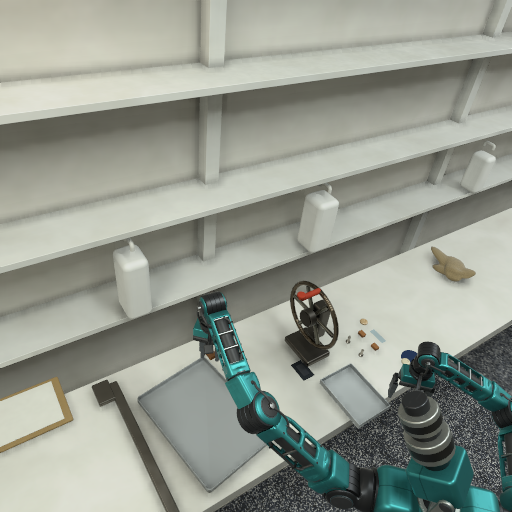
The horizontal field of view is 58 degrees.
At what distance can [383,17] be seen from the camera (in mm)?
1889

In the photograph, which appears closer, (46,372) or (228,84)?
(228,84)

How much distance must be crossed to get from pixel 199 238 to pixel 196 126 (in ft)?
1.696

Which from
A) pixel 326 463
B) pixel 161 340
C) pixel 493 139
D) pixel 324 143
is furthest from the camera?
pixel 493 139

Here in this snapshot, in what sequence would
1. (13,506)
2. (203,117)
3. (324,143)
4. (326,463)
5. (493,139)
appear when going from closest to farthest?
(326,463)
(13,506)
(203,117)
(324,143)
(493,139)

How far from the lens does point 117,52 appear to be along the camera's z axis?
1.391 m

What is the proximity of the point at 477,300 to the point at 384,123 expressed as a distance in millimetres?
985

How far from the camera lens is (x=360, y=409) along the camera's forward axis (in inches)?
66.56

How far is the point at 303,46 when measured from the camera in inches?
69.05

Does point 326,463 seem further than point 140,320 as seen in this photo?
No

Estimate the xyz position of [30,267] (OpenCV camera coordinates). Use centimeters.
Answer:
(-81.9, 4.2, 165.9)

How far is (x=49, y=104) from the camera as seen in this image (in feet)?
3.890

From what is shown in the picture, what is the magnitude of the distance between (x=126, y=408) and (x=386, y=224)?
1597mm

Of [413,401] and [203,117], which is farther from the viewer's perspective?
[203,117]

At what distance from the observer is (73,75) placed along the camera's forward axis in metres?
1.357

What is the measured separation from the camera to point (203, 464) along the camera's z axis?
1478 mm

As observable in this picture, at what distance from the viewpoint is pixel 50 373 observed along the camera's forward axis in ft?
6.650

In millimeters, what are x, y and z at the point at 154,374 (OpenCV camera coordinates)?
(-384, 448, 1728)

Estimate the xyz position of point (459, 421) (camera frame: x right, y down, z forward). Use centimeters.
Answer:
(119.0, 96.8, 267.1)

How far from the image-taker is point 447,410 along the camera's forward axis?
8.927 feet

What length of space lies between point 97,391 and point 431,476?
3.725 feet

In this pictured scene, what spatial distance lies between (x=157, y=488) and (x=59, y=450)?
1.155ft

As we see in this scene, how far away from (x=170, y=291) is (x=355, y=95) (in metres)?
1.199
